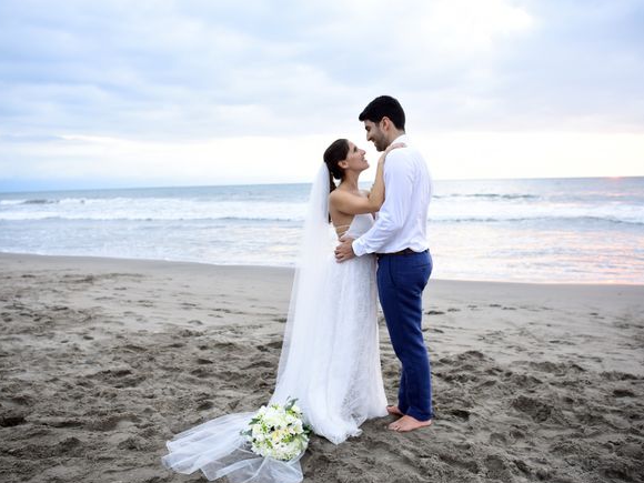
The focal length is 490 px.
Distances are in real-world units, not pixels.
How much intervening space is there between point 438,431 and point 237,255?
33.2 ft

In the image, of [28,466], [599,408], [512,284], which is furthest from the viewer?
[512,284]

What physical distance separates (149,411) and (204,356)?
1.30 metres

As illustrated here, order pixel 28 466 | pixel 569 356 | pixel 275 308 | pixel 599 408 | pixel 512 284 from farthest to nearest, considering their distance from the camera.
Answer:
pixel 512 284
pixel 275 308
pixel 569 356
pixel 599 408
pixel 28 466

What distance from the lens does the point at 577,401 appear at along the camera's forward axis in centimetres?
406

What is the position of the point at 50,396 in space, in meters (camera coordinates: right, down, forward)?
(-2.27, 1.30, 4.08)

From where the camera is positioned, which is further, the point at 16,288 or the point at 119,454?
the point at 16,288

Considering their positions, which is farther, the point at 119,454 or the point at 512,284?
the point at 512,284

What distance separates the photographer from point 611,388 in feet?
14.2

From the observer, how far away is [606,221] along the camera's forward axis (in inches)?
784

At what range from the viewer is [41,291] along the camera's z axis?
827 centimetres

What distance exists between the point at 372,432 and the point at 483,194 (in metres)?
34.5

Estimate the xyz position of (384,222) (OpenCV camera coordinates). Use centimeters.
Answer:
(43, -13, 338)

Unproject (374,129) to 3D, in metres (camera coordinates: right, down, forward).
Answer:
(0.38, -0.81, 3.56)

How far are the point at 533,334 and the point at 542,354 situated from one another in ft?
2.62

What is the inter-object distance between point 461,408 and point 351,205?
6.17 ft

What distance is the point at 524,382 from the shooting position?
176 inches

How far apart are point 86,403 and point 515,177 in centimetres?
7486

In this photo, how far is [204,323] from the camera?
6516 mm

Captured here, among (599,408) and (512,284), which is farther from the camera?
(512,284)

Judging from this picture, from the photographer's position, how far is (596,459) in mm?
3186

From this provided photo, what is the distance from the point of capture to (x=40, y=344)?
213 inches

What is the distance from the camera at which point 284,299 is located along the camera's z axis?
26.3 ft
